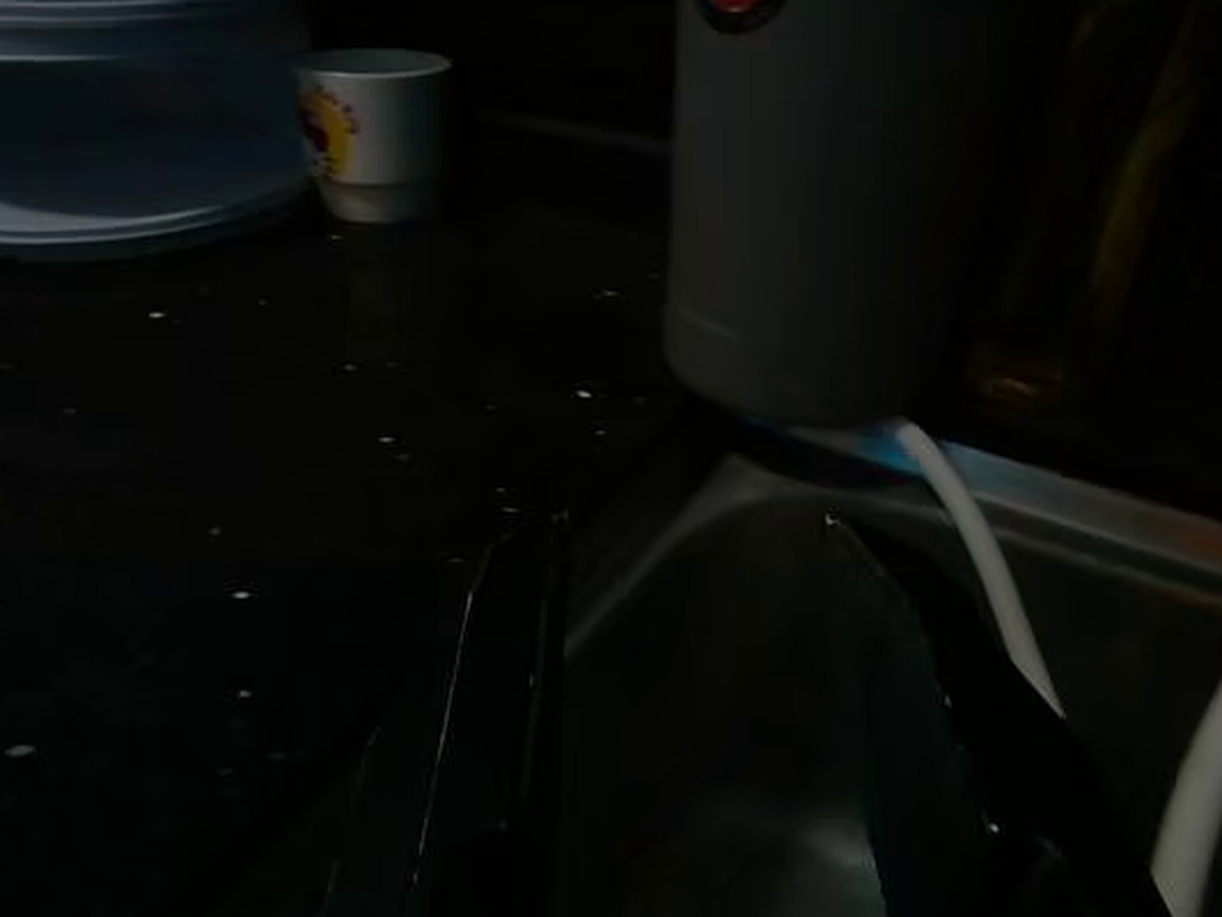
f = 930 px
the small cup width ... 2.8 inches
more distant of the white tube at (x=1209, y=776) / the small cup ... the small cup
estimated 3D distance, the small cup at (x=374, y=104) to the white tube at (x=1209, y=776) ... 17.3 inches
